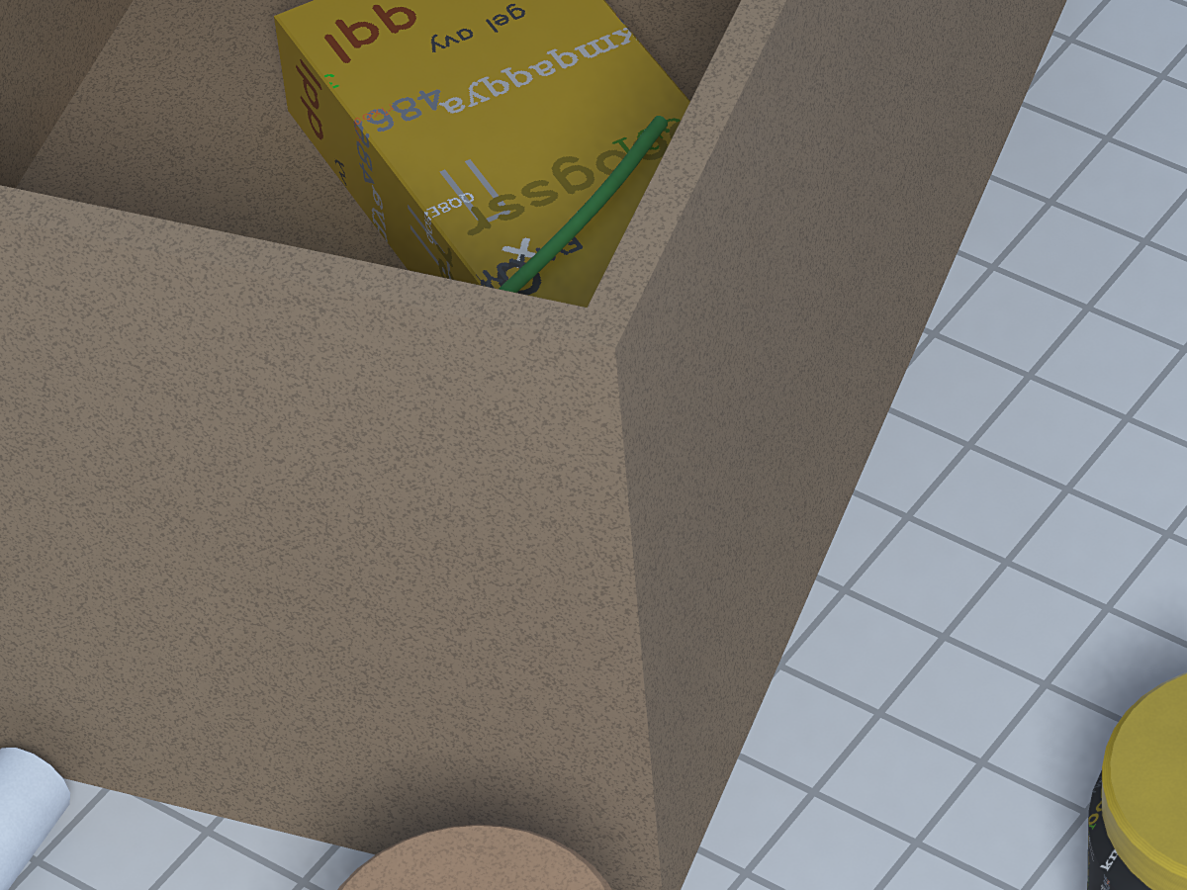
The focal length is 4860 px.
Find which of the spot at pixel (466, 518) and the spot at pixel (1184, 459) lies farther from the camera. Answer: the spot at pixel (1184, 459)
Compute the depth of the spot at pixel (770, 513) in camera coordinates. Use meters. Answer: 1.32 m
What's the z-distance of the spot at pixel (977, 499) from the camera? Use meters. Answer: 1.40 m
